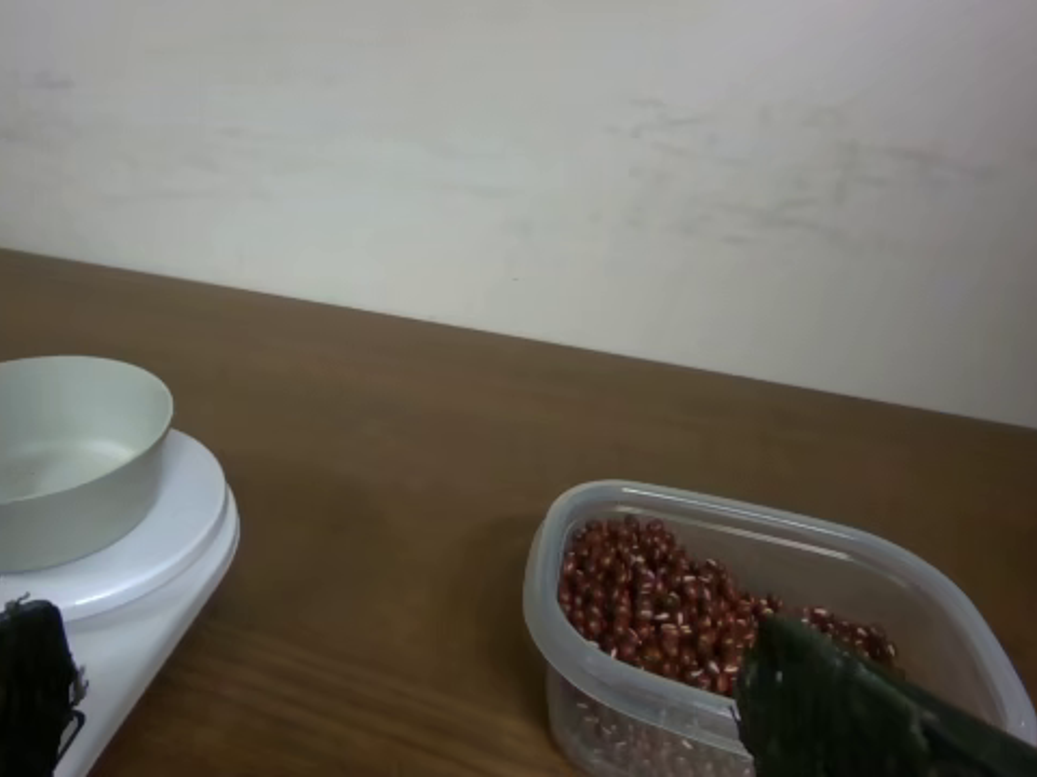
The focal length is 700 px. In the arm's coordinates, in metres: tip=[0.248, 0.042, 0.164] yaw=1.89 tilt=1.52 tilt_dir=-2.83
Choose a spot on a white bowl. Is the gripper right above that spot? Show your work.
White bowl: pixel (48, 424)
Where the gripper would land: below the picture
Gap right in the picture ≈ -0.180 m
Gap up in the picture ≈ 0.239 m
Picture right, in the arm's axes = (cos(yaw), sin(yaw)) = (cos(1.89), sin(1.89)) = (-0.314, 0.949)
Picture up, in the arm's axes = (-sin(yaw), cos(yaw)) = (-0.949, -0.314)
Move = gap right × picture right + gap up × picture up = -0.180 × (-0.314, 0.949) + 0.239 × (-0.949, -0.314) = (-0.170, -0.246) m
Goal = tip + move = (0.248, 0.042) + (-0.170, -0.246) = (0.078, -0.204) m
Length of the move = √((-0.170)² + (-0.246)²) = 0.299 m
Lined up (within 0.02 m)? 0.299 ≥ 0.02, so no
